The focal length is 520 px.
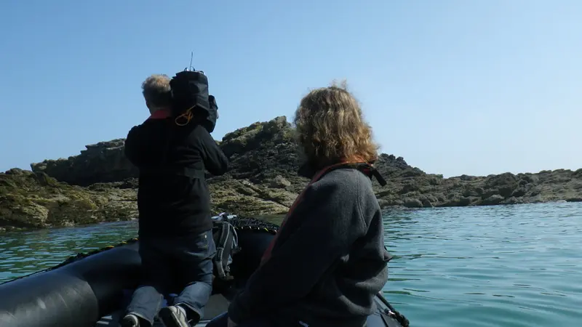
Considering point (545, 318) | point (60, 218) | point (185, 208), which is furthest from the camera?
point (60, 218)

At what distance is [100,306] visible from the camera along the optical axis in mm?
3457

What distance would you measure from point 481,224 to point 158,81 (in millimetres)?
12230

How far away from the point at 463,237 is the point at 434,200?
12.7 meters

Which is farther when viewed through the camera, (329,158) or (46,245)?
(46,245)

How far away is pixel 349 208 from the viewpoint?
2004 mm

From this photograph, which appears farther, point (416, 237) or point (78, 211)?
point (78, 211)

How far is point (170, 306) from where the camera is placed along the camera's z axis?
9.75ft

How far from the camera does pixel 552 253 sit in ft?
26.8

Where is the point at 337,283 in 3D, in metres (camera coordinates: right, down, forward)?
(0.19, 0.48, 2.07)

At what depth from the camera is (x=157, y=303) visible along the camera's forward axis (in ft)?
10.6

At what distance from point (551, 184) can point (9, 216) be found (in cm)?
2210

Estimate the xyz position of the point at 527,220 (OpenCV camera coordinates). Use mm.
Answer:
(6400, 1544, 14062)

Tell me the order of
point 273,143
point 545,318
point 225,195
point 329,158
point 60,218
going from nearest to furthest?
point 329,158 → point 545,318 → point 60,218 → point 225,195 → point 273,143

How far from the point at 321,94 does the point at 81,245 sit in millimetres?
10300

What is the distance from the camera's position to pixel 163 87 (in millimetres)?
3391

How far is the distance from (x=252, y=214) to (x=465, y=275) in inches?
558

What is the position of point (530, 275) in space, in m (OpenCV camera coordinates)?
(3.00, 1.40, 6.51)

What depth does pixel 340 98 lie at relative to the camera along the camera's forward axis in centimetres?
221

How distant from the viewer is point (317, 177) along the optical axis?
216cm

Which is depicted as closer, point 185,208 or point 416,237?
point 185,208

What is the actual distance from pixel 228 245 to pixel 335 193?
250cm

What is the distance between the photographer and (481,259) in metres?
7.90
